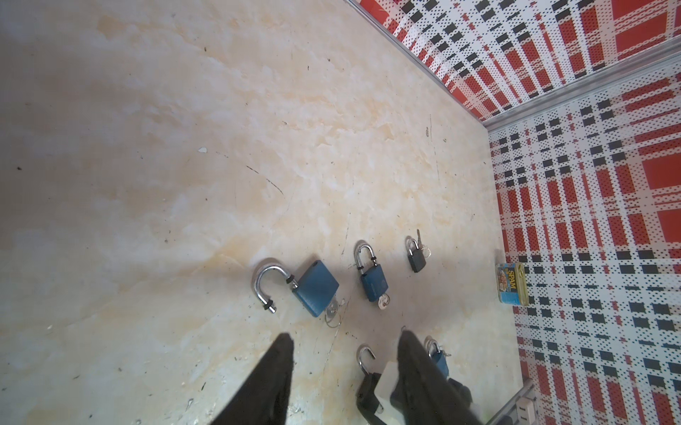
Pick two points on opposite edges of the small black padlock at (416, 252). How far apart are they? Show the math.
Physical size ≈ 5.5 cm
Edge pixels: (408, 236), (424, 266)
Size in pixels = √((424 - 408)² + (266 - 236)²) = 34 px
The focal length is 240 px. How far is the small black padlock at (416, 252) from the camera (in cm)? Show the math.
Distance from the camera = focal length × physical size / size in pixels = 240 × 5.5 / 34 = 38.8 cm
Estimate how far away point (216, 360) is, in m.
0.207
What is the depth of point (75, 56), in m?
0.182
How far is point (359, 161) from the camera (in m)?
0.366
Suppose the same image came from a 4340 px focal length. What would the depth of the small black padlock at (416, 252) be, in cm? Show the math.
Distance from the camera = focal length × physical size / size in pixels = 4340 × 5.5 / 34 = 702.1 cm
